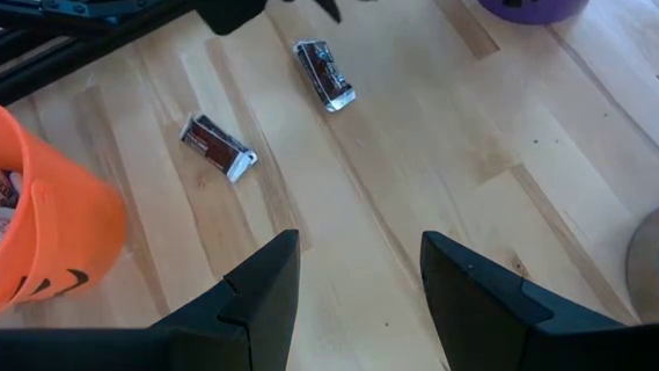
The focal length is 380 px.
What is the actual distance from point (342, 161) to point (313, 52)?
4.09 inches

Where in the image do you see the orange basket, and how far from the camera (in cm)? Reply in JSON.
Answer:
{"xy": [48, 232], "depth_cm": 23.4}

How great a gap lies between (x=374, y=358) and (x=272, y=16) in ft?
1.067

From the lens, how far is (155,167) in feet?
1.139

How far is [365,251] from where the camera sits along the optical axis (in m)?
0.296

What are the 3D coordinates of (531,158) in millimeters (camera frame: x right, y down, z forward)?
(160, -22, 298)

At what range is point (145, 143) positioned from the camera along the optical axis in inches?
14.07

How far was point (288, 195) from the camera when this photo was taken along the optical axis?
0.320 meters

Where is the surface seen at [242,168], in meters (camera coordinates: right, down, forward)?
(-0.074, -0.014, 0.324)

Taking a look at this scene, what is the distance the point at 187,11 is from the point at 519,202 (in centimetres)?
36.9

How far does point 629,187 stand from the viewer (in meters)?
0.280

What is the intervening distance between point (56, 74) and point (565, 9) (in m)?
0.488

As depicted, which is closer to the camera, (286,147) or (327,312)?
(327,312)

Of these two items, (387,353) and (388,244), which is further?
(388,244)

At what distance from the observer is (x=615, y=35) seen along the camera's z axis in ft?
1.042

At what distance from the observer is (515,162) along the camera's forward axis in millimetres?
298

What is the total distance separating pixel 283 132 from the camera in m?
0.338

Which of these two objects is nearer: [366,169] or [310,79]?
[366,169]
